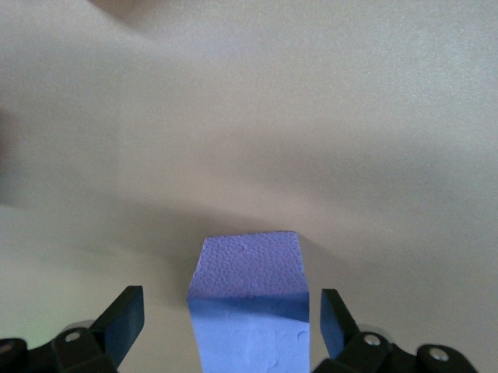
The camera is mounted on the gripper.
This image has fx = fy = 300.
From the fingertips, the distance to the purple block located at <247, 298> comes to 2.5 cm.
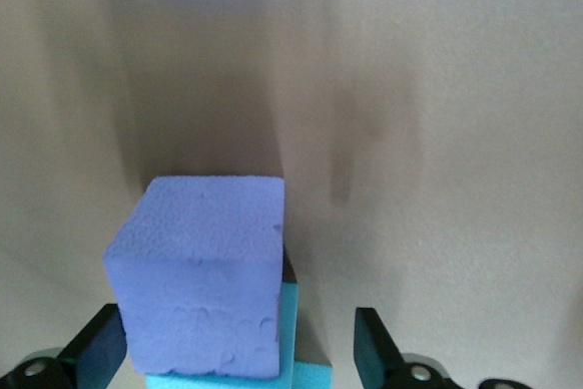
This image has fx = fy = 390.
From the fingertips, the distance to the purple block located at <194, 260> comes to 5.6 cm.
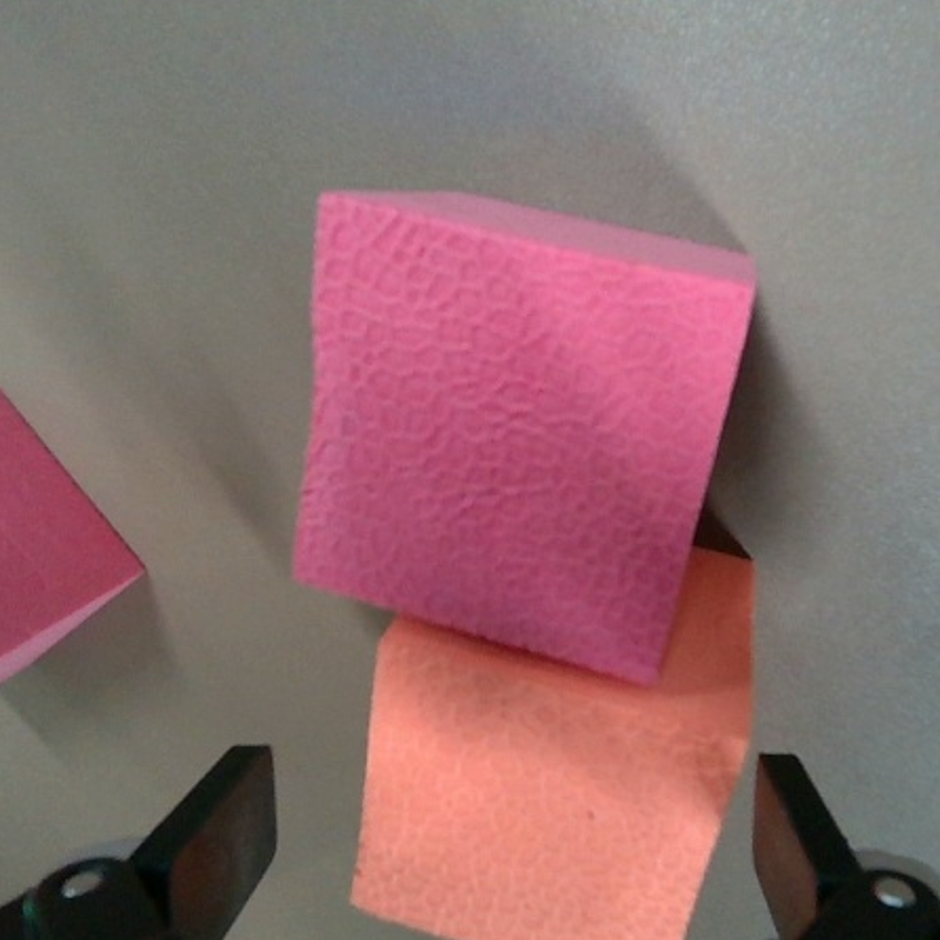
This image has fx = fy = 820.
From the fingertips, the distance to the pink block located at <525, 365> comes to 9.6 cm.
